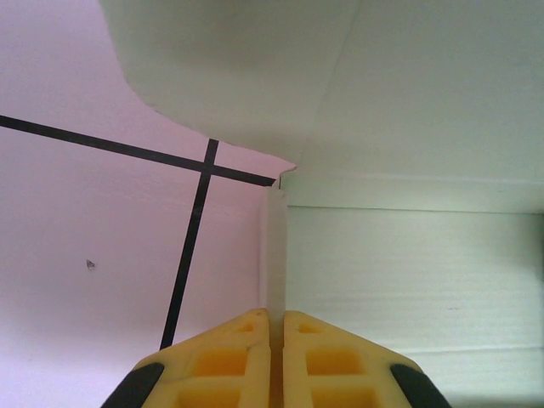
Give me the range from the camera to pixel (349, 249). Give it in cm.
13.1 centimetres.
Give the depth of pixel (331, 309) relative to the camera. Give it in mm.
127 millimetres.
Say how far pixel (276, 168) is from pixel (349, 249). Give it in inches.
1.7 inches.
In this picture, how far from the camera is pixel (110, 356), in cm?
11.7 centimetres.
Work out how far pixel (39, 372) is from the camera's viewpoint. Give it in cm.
11.3 centimetres.
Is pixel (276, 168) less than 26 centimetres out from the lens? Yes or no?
Yes.
